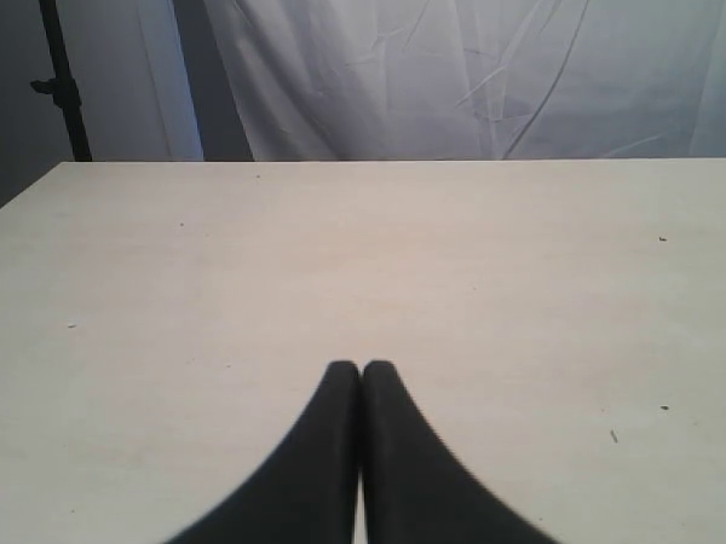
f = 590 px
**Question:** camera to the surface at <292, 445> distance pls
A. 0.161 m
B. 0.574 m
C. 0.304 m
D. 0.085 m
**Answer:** D

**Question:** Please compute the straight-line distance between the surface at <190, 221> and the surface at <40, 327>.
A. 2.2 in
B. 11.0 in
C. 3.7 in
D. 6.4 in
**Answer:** D

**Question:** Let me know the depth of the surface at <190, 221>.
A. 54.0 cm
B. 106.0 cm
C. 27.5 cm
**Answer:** A

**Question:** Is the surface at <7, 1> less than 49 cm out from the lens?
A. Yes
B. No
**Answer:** B

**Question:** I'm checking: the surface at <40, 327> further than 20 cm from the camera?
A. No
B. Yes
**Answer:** B

